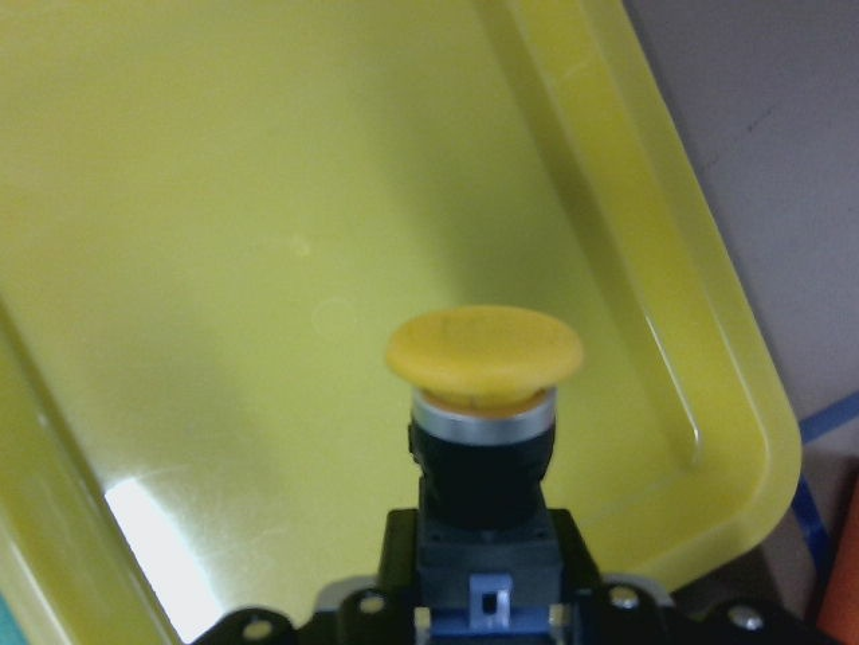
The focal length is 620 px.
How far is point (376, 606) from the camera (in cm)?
11.1
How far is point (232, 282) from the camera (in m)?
0.232
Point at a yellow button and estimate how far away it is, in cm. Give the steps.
Location: (485, 356)
Endpoints: (390, 365), (581, 349)
Size in pixels = sqrt((581 - 390)**2 + (365 - 349)**2) = 192 px
Real size ~ 4.1 cm
Distance from the camera = focal length * real size / size in pixels = 620 * 4.1 / 192 = 13.2 cm
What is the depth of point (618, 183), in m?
0.234
